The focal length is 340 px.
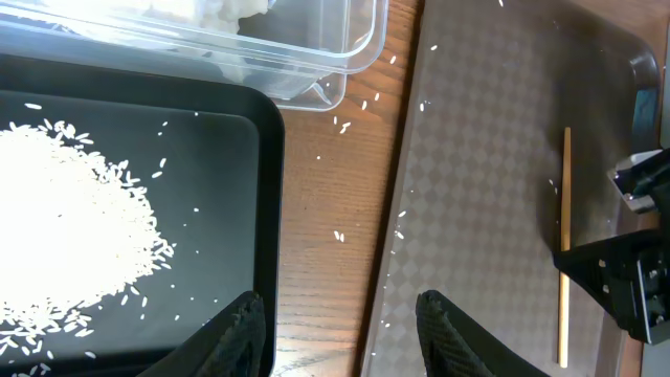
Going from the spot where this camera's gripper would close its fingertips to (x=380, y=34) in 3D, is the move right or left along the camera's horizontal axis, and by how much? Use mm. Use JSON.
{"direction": "right", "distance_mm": 20}

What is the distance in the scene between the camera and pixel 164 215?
216mm

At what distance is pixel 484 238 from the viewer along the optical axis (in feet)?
0.998

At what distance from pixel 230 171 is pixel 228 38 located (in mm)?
112

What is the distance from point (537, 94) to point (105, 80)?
0.347 meters

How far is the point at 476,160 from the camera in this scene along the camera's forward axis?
11.75 inches

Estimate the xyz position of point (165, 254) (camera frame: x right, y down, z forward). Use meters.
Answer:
(-0.110, 0.043, 0.217)

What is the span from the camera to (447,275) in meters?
0.292

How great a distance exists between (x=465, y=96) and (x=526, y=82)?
73 mm

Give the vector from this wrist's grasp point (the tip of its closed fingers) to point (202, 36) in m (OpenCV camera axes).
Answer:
(-0.051, -0.093, 0.036)

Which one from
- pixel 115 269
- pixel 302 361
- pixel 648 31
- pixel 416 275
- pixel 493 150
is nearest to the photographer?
pixel 115 269

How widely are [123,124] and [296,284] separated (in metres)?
0.156

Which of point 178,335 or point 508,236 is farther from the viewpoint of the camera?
point 508,236

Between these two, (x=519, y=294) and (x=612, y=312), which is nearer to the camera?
(x=612, y=312)

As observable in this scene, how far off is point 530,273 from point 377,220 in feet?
0.567

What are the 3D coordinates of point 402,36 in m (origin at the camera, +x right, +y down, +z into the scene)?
(0.053, -0.123, 0.273)

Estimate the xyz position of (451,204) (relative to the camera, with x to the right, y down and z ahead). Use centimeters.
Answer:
(9.8, 1.4, 29.1)

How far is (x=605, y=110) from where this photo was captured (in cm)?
35.5

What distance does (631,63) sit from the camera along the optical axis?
0.367 metres

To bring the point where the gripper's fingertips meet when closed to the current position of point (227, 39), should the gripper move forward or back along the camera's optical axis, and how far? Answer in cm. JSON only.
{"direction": "forward", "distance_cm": 3.7}

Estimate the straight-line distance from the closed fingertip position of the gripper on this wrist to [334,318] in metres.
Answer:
0.179

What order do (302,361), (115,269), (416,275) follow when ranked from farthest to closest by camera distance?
(416,275), (302,361), (115,269)

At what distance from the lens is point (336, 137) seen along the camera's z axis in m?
0.256

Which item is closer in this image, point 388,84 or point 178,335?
point 178,335

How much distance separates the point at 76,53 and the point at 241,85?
77 millimetres

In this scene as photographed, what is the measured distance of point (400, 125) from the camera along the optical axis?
27.5cm

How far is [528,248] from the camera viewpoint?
0.323 meters
